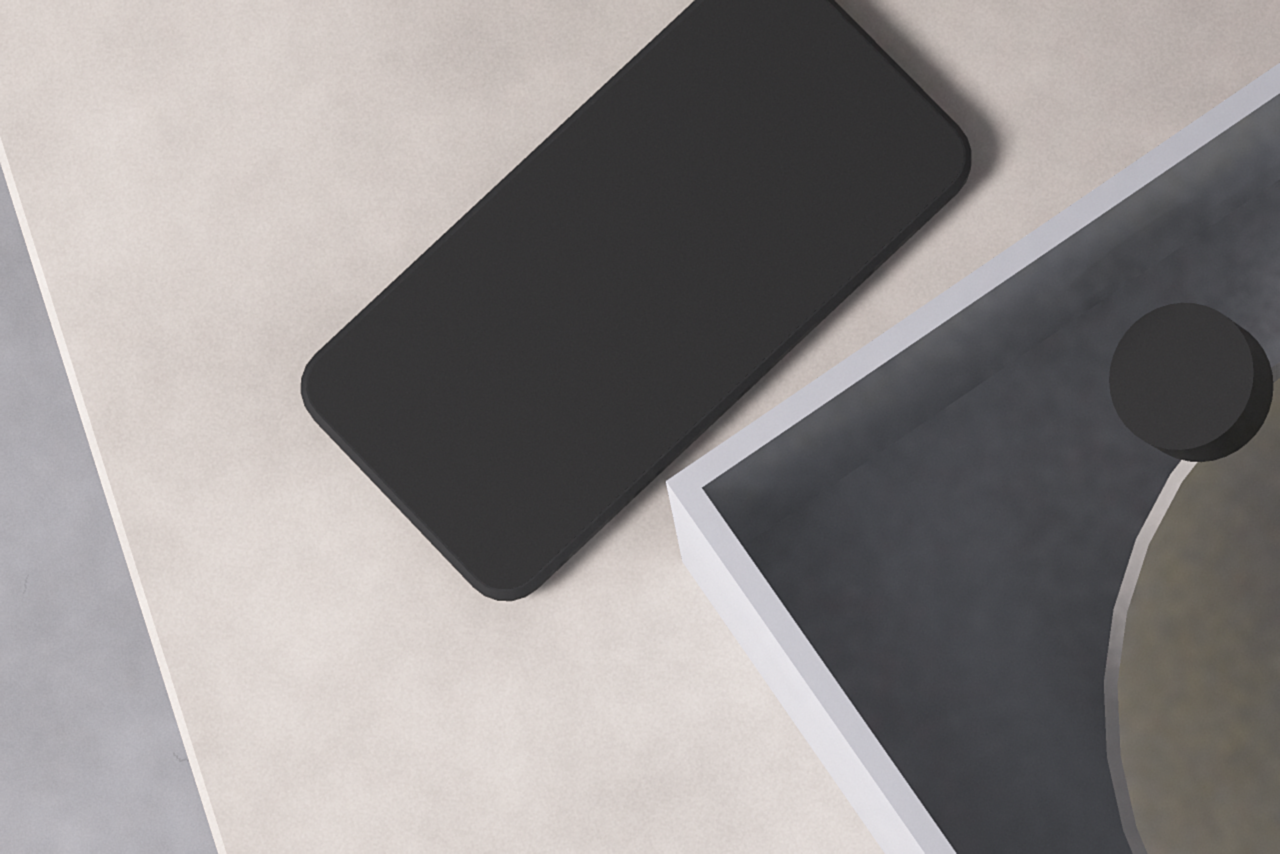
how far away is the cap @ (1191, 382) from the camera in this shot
45.5 inches
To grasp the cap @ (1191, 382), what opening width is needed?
1.4 inches
